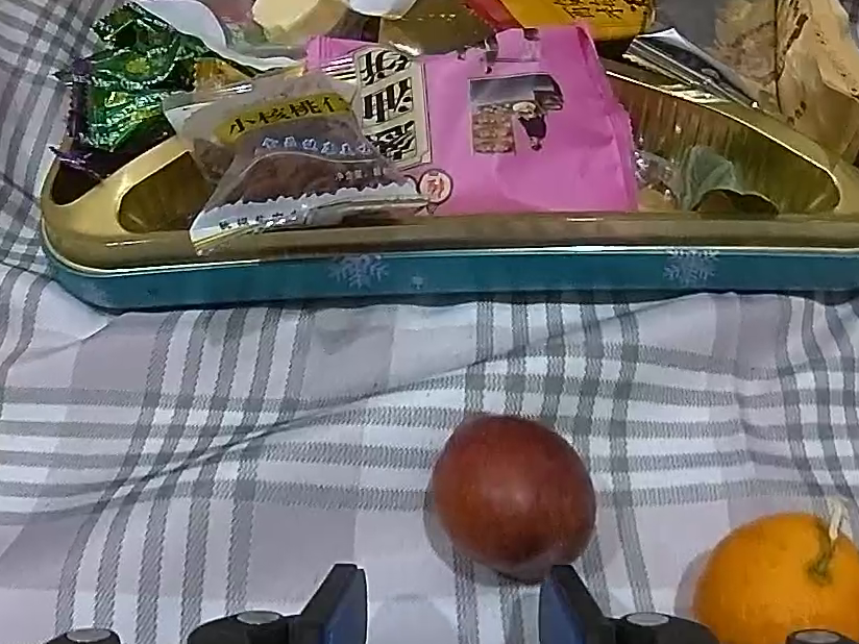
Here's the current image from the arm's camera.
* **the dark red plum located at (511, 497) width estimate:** 3.9 cm.
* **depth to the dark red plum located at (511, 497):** 16.8 cm.
